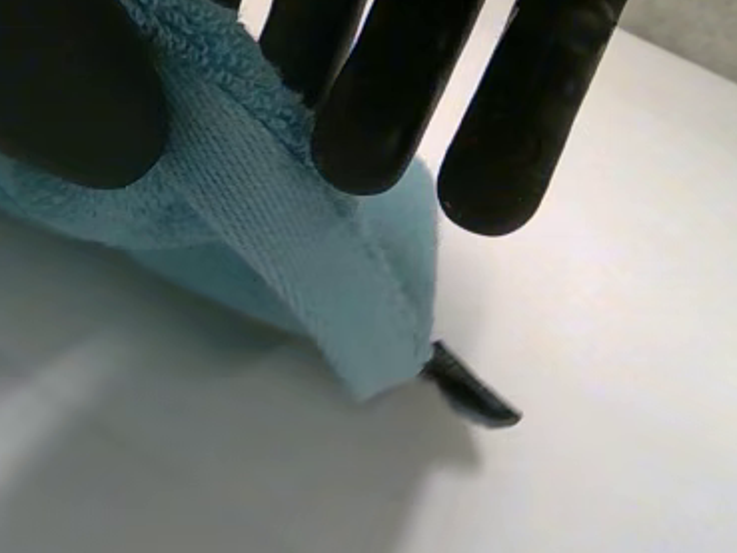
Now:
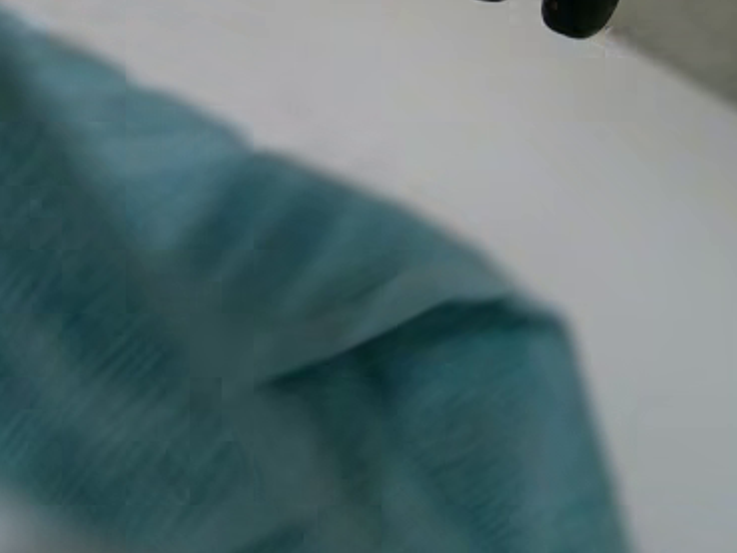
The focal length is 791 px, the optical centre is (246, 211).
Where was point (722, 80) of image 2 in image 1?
out of view
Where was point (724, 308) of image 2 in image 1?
out of view
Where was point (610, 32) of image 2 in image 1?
[633, 30]
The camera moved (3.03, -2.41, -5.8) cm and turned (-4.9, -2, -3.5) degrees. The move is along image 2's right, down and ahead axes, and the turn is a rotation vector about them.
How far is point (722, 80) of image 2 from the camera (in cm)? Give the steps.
In image 1: out of view, so can't triangulate
Depth by eye ~ 59.7 cm
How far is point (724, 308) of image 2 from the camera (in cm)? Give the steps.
In image 1: out of view, so can't triangulate
Depth by eye ~ 40.5 cm
